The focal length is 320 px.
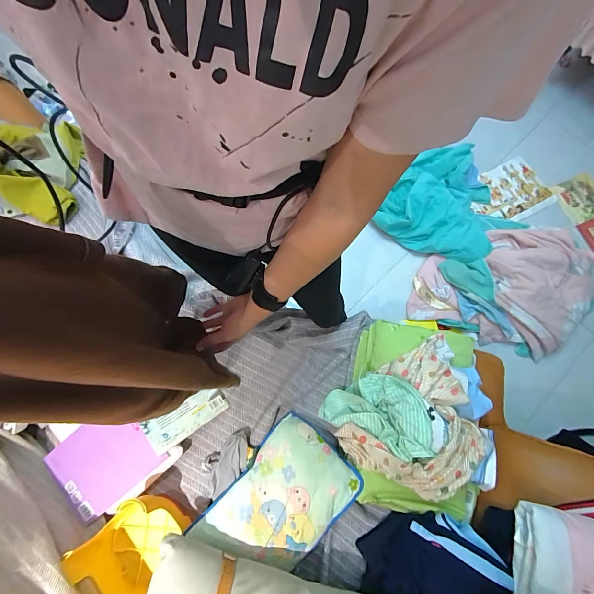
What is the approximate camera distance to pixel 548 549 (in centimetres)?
62.2

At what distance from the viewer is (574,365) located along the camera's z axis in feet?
4.433

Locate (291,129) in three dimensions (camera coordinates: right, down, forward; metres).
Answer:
(-0.003, -0.113, 0.215)

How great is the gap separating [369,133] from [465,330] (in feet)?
4.178

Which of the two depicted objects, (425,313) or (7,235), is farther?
(425,313)

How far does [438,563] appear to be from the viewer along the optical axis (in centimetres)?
69.6

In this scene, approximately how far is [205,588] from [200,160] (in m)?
0.770

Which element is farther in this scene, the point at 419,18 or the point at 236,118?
the point at 236,118

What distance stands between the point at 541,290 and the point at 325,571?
124.9 centimetres

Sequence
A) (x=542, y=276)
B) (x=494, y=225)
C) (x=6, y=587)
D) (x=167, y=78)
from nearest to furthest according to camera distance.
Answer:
(x=167, y=78) < (x=6, y=587) < (x=542, y=276) < (x=494, y=225)

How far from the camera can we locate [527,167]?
5.289 feet

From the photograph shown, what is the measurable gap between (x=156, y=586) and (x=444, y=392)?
72.4 cm

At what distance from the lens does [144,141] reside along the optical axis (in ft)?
0.805

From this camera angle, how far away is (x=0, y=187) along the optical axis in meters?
1.015

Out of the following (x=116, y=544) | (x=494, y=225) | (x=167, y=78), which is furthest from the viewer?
(x=494, y=225)

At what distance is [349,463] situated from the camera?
0.836 meters

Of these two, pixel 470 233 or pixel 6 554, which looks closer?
pixel 6 554

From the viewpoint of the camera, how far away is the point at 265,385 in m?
0.919

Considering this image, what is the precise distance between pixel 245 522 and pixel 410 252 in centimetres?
119.3

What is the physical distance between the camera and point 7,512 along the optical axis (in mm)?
705

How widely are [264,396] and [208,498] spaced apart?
0.293 m

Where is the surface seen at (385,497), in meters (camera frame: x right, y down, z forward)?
(0.219, 0.497, 0.791)

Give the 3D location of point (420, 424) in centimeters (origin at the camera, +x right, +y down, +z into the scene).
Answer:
(28.8, 29.7, 74.5)
